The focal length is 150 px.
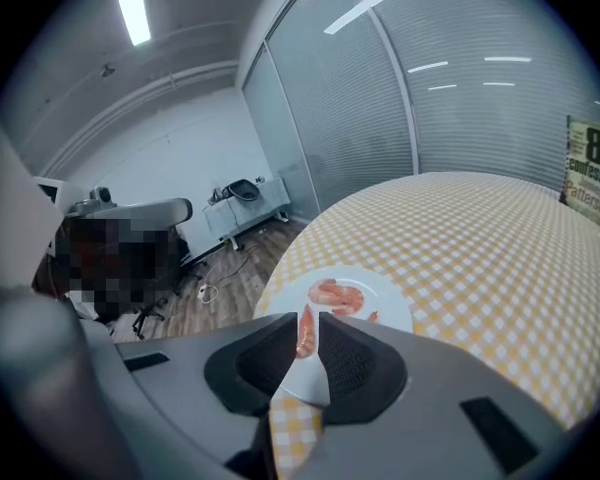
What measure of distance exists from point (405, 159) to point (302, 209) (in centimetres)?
154.1

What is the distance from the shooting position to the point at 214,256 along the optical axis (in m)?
2.28

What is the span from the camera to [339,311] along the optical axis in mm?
142

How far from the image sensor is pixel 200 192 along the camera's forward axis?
2.07 meters

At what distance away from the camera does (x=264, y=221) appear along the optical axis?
2720mm

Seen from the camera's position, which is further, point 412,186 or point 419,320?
point 412,186

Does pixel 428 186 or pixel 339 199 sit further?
pixel 339 199

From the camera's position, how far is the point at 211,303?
4.394ft

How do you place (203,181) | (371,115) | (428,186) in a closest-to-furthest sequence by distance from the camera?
(428,186) < (371,115) < (203,181)

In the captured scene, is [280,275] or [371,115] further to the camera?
[371,115]

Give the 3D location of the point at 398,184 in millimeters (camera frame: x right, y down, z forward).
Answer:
(340, -196, 442)

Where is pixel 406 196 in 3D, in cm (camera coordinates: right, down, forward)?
(28.6, -11.8, 34.2)

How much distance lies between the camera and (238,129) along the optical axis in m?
1.97

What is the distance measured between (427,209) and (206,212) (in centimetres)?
219.2

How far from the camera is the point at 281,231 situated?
2306 mm

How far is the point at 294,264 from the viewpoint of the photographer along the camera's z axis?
0.821ft

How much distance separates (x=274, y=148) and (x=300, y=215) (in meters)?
1.05

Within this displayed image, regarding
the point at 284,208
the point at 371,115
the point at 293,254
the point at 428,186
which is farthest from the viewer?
the point at 284,208

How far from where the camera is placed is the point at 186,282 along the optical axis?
6.043 ft

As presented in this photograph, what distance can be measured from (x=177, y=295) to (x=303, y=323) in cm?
230.1

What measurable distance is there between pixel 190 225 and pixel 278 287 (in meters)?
2.62

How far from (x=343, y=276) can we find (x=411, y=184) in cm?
46.0

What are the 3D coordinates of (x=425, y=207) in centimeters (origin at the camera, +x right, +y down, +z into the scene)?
(27.7, -7.3, 26.5)
